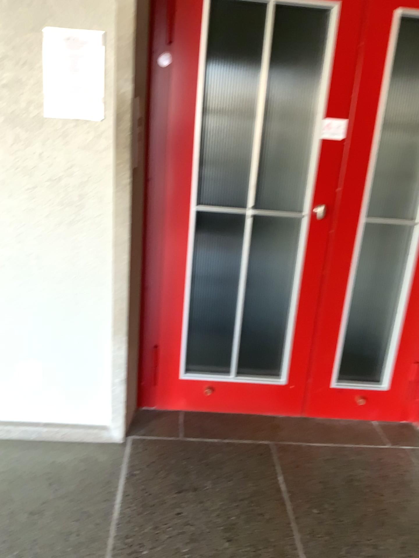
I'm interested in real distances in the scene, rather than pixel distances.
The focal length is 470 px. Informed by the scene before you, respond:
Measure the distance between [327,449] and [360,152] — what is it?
1390mm

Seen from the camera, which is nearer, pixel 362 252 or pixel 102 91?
pixel 102 91

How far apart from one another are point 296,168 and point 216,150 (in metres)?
0.38

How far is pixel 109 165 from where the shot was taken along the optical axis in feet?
6.02

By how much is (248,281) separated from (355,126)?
84cm

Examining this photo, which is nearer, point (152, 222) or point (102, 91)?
point (102, 91)

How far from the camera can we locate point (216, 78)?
13.2ft

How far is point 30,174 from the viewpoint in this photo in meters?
1.83

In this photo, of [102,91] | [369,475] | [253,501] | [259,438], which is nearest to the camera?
[102,91]

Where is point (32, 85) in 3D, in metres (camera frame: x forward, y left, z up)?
(1.74, 0.66, 0.71)

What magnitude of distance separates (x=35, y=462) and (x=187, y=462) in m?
0.65

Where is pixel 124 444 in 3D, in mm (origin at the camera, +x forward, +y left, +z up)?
(2145, 394, -767)

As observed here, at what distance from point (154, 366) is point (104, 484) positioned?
24.6 inches

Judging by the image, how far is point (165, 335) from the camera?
2.33 metres

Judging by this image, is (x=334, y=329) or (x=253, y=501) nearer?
(x=253, y=501)

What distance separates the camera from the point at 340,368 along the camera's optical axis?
2.45 metres

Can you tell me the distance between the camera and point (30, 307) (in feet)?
6.56

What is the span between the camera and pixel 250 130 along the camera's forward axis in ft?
6.88

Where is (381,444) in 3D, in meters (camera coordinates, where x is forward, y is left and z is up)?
(2.31, -0.84, -0.82)

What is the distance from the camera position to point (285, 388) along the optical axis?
8.00 feet

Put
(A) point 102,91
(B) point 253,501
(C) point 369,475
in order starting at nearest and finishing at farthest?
(A) point 102,91 < (B) point 253,501 < (C) point 369,475

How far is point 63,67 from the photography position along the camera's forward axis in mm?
1720

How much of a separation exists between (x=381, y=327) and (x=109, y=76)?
178cm
